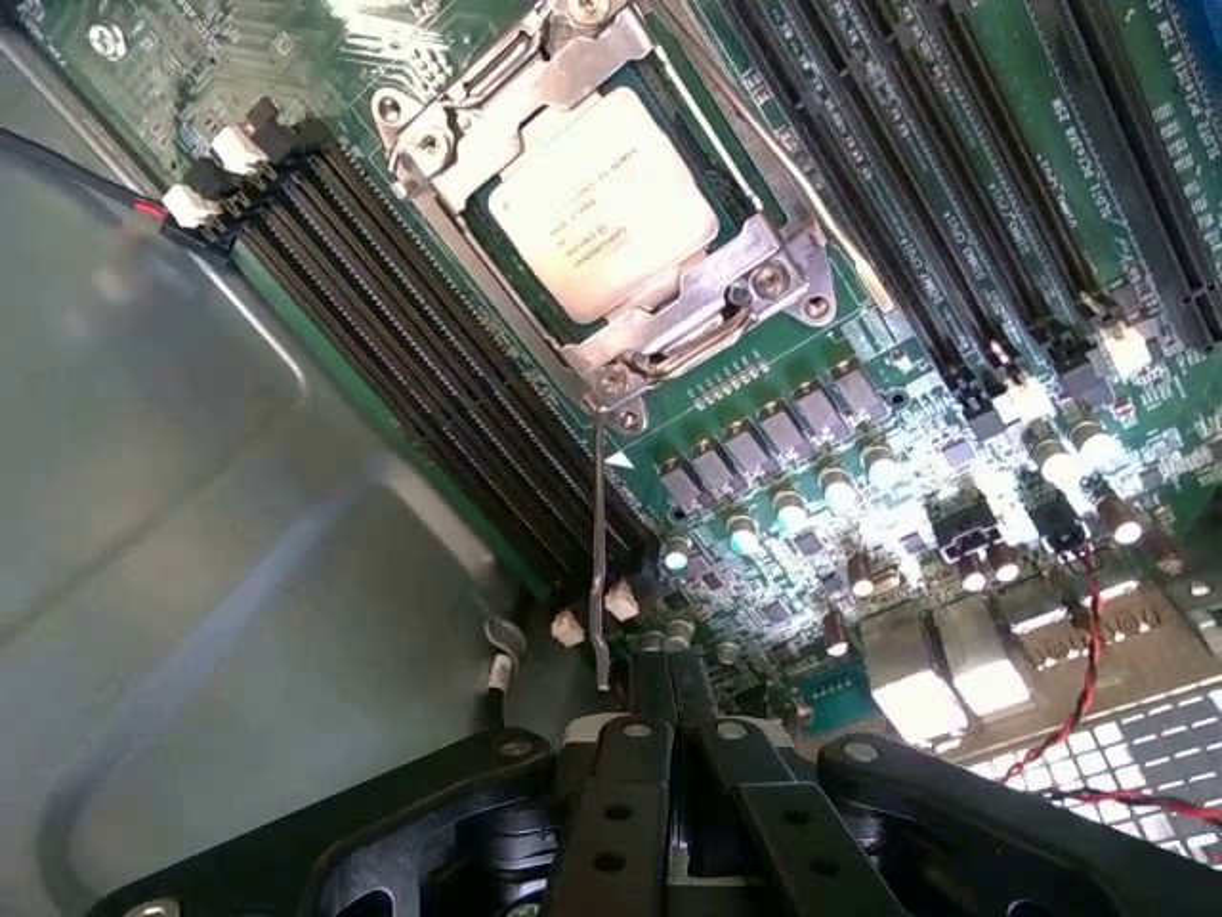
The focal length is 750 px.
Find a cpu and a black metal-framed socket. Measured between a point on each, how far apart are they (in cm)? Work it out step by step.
Cpu: pixel (600, 201), depth ≈ 17.0 cm
Black metal-framed socket: pixel (755, 283), depth ≈ 17.5 cm
Difference across the image ≈ 4.0 cm
Depth difference = 17.5 − 17.0 = 0.5 cm
Straight-line distance = √(difference across the image² + depth difference²) = √(4.0² + 0.5²) = 4.0 cm
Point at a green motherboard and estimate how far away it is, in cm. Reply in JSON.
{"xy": [898, 413], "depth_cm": 19.1}
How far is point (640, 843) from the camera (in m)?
0.079
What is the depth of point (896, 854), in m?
0.097
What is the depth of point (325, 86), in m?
0.175
